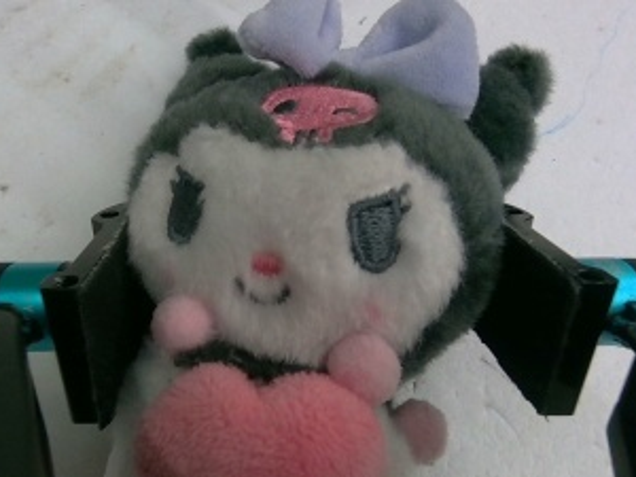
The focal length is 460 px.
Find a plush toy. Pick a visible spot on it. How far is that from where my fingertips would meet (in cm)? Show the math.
Where the fingertips would meet: at (305, 280), depth ≈ 11.2 cm
Plush toy: at (333, 157), depth ≈ 7.0 cm
Forward = object depth - fingertip depth = 7.0 - 11.2 = -4.2 cm
Right of the fingertips ≈ 0.1 cm
Down from the fingertips ≈ -2.1 cm
Total distance = √(forward² + right² + down²) = √((-4.2)² + 0.1² + (-2.1)²) = 4.7 cm
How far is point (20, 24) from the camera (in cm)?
12.6
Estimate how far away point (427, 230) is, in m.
0.07
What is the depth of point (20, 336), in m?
0.06
